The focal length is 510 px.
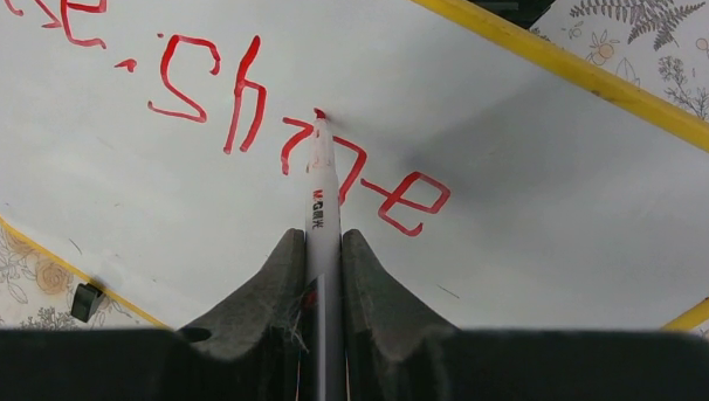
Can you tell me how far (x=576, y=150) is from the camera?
0.505 ft

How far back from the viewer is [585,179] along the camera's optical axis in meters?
0.159

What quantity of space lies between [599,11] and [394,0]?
28.6 cm

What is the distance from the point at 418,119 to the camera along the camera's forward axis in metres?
0.168

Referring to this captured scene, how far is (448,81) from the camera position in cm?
15.6

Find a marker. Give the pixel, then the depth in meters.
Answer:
[324,184], 0.151 meters

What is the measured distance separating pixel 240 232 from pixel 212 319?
160mm

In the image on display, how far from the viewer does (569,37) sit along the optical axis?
367 mm

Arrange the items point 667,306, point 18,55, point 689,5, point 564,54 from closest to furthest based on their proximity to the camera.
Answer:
point 564,54 → point 667,306 → point 18,55 → point 689,5

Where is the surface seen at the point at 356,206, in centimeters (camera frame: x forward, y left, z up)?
(20.1, 0.0, -0.2)

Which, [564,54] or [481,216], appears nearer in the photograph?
[564,54]

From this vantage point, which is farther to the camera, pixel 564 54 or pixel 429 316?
pixel 564 54

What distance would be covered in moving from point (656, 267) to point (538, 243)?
0.117ft

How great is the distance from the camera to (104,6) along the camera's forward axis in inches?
7.50

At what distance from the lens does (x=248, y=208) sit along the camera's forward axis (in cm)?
22.8

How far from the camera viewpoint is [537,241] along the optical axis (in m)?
0.179

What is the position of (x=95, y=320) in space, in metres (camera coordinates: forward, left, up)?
(0.372, 0.195, -0.090)

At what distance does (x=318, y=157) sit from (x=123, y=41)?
0.342 ft
